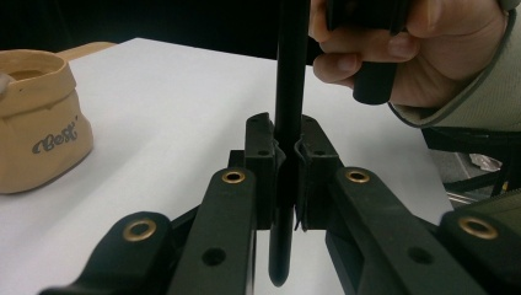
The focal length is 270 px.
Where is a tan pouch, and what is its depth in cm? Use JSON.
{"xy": [38, 121], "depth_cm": 17.6}
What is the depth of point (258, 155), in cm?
7.7
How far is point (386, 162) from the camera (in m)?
0.26
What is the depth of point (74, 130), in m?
0.20
